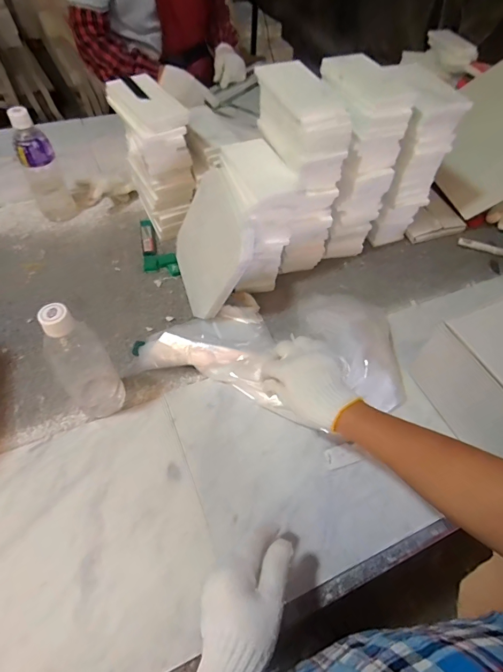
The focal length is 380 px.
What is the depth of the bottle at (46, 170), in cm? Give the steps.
Opposite edges: (15, 106), (63, 221)
Actual size ≈ 23.9 cm
Size in pixels = sqrt((63 - 15)^2 + (221 - 106)^2) = 125 px
Depth = focal length * actual size / size in pixels = 380 * 23.9 / 125 = 72.7 cm
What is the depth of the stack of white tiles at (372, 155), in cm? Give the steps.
Opposite edges: (352, 54), (359, 253)
Actual size ≈ 36.6 cm
Size in pixels = sqrt((359 - 352)^2 + (253 - 54)^2) = 199 px
Depth = focal length * actual size / size in pixels = 380 * 36.6 / 199 = 69.9 cm
